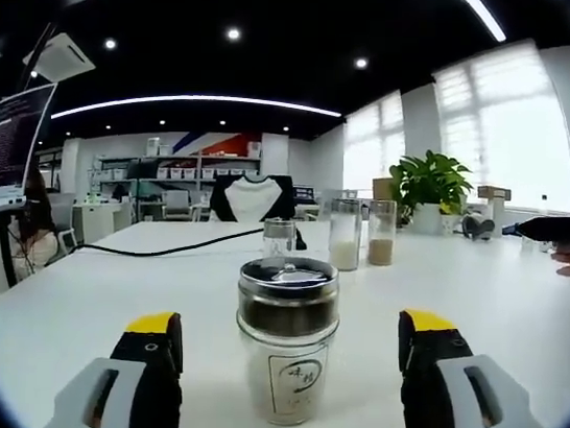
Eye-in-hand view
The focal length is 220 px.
Comparing the spot at pixel (205, 103) with the spot at pixel (229, 277), the object at greater depth is the spot at pixel (205, 103).
Comparing the spot at pixel (243, 97) with the spot at pixel (144, 314), the object at greater depth is the spot at pixel (243, 97).
The estimated distance from the spot at pixel (205, 103) to the spot at pixel (377, 161) is 3746mm.
